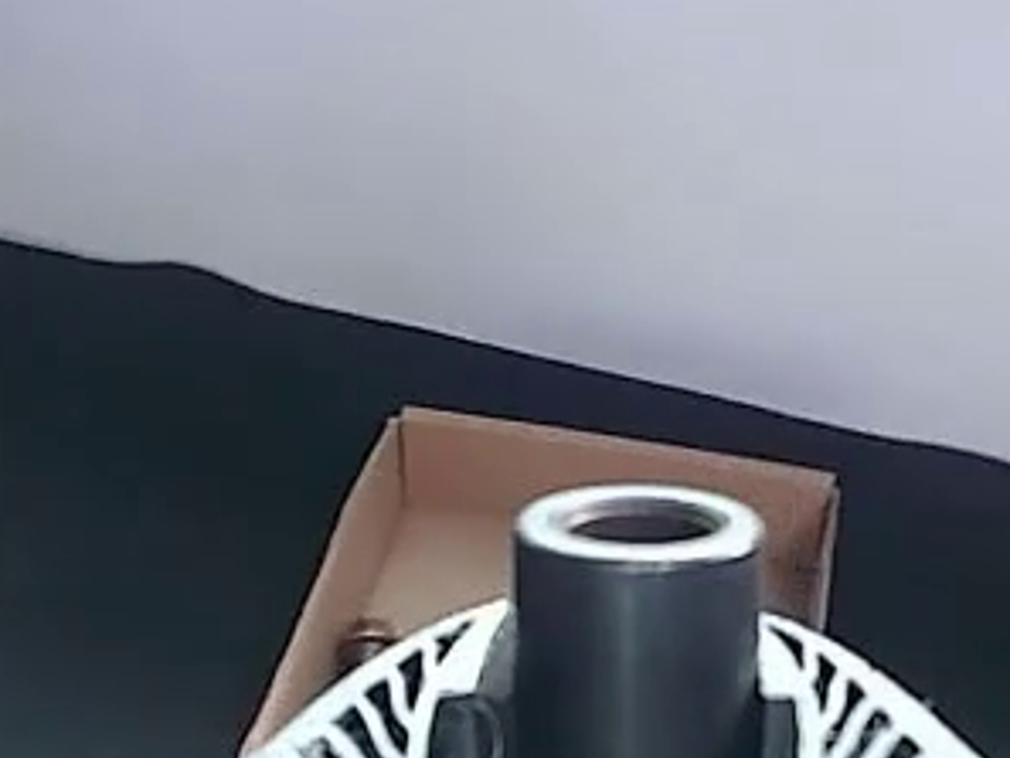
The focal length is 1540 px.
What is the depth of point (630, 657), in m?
0.117
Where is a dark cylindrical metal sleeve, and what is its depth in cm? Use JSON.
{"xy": [634, 695], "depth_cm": 11.8}
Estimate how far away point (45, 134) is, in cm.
61.3
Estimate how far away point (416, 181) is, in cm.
58.1
